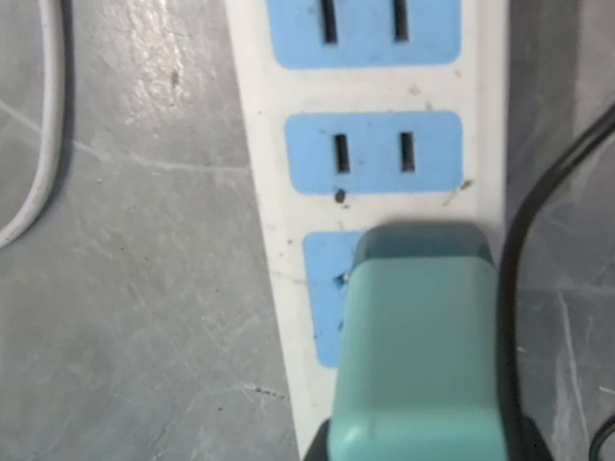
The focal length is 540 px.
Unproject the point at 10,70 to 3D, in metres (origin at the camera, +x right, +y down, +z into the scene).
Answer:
(-0.070, -0.038, 0.148)

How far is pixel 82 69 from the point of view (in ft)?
0.47

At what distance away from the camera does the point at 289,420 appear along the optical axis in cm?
18.7

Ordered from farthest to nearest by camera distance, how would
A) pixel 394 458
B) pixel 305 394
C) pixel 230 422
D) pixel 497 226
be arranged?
pixel 230 422 > pixel 305 394 > pixel 497 226 > pixel 394 458

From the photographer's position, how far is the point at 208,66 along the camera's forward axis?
13.4 centimetres

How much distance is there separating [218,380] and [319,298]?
0.08 meters

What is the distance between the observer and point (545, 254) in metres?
0.14

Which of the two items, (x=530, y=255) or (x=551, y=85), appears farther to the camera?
(x=530, y=255)

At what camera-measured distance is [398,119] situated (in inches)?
3.73

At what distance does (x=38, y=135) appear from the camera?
15.6cm

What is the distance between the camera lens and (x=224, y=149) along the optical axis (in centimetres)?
14.4

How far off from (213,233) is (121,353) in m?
0.05

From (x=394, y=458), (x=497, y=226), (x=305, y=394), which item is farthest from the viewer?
(x=305, y=394)

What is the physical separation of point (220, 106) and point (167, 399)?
96 mm

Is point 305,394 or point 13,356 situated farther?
point 13,356

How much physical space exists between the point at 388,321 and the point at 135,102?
91 millimetres

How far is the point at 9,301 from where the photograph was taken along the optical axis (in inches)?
7.36

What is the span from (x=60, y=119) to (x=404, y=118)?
9.4 centimetres

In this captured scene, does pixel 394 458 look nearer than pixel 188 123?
Yes

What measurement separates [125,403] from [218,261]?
0.06 meters

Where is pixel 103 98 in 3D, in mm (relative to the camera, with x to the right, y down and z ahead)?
(-49, -32, 146)

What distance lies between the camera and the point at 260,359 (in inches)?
6.95

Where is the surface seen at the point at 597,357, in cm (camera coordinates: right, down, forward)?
(8.4, 3.5, 14.9)
